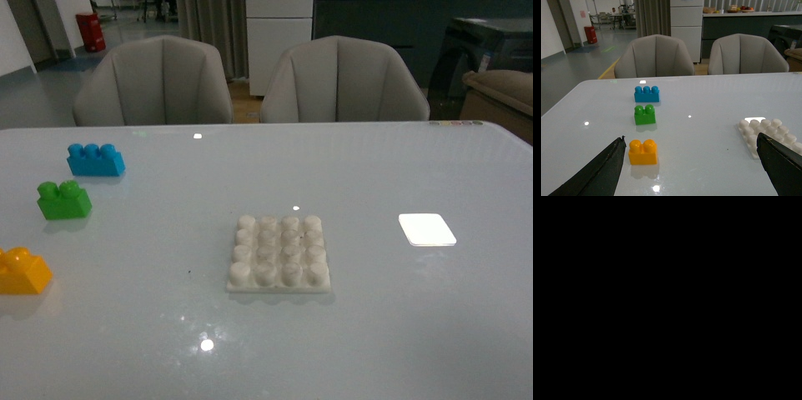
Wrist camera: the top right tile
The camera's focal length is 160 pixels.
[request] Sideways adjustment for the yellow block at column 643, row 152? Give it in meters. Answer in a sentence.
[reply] Compared with the fingertips, the yellow block at column 643, row 152 sits off to the side by 0.072 m left.
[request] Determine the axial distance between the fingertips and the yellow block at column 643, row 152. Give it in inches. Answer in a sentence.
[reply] The approach depth from the fingertips to the yellow block at column 643, row 152 is about 7.2 in.
